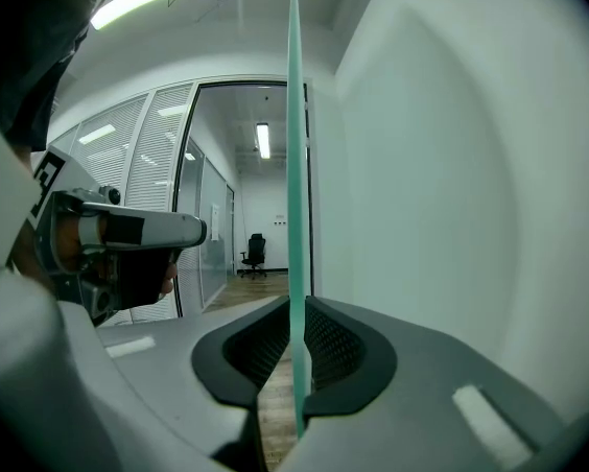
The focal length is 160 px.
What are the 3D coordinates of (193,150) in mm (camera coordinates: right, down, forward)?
(-1292, -1052, 1652)

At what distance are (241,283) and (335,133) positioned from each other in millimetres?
3130

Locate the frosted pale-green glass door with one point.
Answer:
(295,148)

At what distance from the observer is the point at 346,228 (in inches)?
34.97

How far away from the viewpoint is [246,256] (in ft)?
12.766

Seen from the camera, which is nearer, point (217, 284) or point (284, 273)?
point (217, 284)

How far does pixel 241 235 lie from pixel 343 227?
349.9cm

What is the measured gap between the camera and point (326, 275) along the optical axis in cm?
87.8

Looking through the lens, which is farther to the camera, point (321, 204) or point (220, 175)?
point (220, 175)

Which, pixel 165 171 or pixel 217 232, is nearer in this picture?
pixel 165 171

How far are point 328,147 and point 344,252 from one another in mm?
646

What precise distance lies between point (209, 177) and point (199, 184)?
1.226 feet

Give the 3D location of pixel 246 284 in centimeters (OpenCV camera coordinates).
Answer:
(-95.6, 98.4, 308.7)

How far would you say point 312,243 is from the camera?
0.873 metres

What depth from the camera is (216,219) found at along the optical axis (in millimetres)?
2544

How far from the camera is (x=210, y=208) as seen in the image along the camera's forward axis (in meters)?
2.276

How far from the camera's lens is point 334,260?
88.2 cm

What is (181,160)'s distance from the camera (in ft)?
2.613
